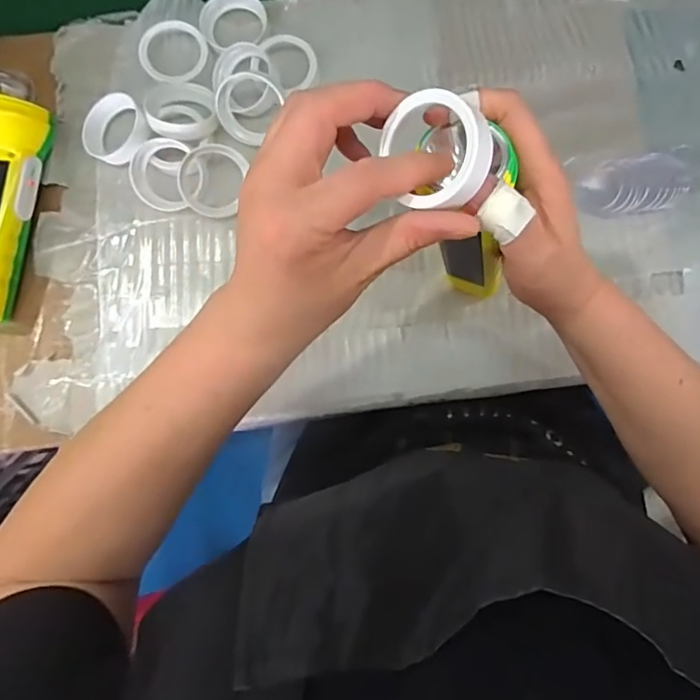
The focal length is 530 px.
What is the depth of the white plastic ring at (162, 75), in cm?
42.8
